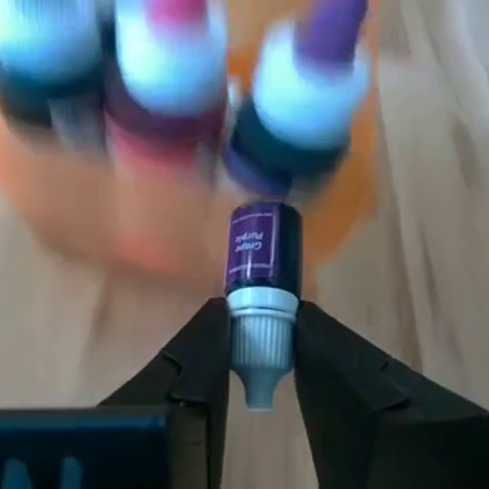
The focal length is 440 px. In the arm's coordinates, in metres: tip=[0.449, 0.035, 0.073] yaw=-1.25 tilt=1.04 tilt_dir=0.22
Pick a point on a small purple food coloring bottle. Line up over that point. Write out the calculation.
Small purple food coloring bottle: pixel (264, 247)
Spot straight below the gripper: (270, 325)
Offset right in the image ≈ -0.005 m
Offset up in the image ≈ 0.009 m
Image right, in the arm's axes = (cos(yaw), sin(yaw)) = (cos(-1.25), sin(-1.25)) = (0.315, -0.949)
Image up, in the arm's axes = (-sin(yaw), cos(yaw)) = (0.949, 0.315)
Move = offset right · image right + offset up · image up = -0.005 · (0.315, -0.949) + 0.009 · (0.949, 0.315) = (0.007, 0.008) m
Target = tip + move = (0.449, 0.035) + (0.007, 0.008) = (0.456, 0.043) m
Distance to move = √(0.007² + 0.008²) = 0.011 m
Lined up already (within 0.02 m)? 0.011 < 0.02, so yes
